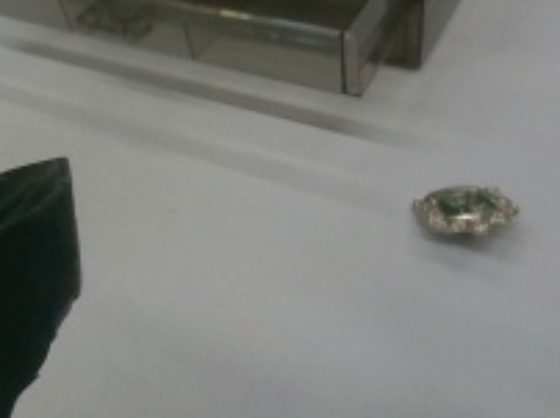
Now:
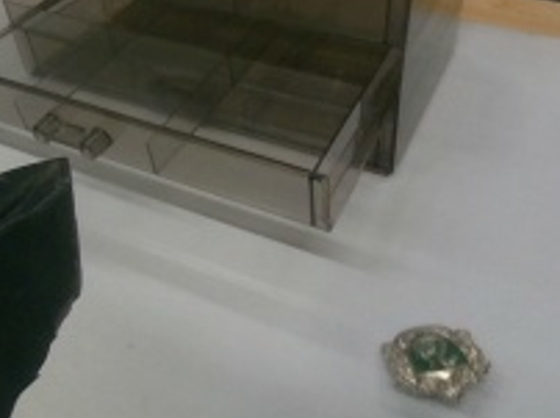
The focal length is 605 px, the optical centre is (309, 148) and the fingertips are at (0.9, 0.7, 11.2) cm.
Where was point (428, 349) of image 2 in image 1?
[458, 200]
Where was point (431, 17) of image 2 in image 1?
out of view
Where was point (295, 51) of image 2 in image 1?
out of view
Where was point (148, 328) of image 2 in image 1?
[188, 195]
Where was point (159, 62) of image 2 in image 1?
out of view
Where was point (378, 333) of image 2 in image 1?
[409, 195]
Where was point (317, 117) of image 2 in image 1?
[346, 15]
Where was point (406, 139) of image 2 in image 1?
[432, 38]
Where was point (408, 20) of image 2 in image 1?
out of view
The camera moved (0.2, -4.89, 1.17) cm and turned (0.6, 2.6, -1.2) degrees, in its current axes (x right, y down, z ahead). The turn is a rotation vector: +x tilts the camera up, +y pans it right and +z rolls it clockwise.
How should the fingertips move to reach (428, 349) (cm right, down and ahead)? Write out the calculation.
Same point in image 1: (458, 200)
Lens distortion: small
With the camera's turn undone = (458, 200) rotated by (-0.6, -2.6, 1.2) degrees = (428, 209)
Shift in y = 209 − 349 = -140 px
Pixels from centre = 209 − 148 = 61 px
Depth = (focal length × move down − pixels from centre × move ahead) ÷ shift = (605 × (-4.89) − 61 × 1.17) ÷ (-140) = (-2958.45 − 71.37) ÷ (-140) = -3029.82 ÷ (-140) = 21.6 cm
Right of the camera = (x − centre x) × depth ÷ focal length = (428 − 309) × 21.6 ÷ 605 = 4.2 cm
Down from the camera = (y − centre y) × depth ÷ focal length = (349 − 148) × 21.6 ÷ 605 = 7.2 cm
From the fingertips = (right, down, depth) − fingertips = (4.2, 7.2, 21.6) − (0.9, 0.7, 11.2) = (3.3, 6.5, 10.4) cm
Between the fingers? no
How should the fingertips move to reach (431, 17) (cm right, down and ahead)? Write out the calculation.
Same point in image 1: out of view, so can't triangulate
Estimated depth ≈ 28.4 cm
Right of the camera = (x − centre x) × depth ÷ focal length = (431 − 309) × 28.4 ÷ 605 = 5.7 cm
Down from the camera = (y − centre y) × depth ÷ focal length = (17 − 148) × 28.4 ÷ 605 = -6.1 cm
From the fingertips = (right, down, depth) − fingertips = (5.7, -6.1, 28.4) − (0.9, 0.7, 11.2) = (4.8, -6.8, 17.2) cm
Between the fingers? no
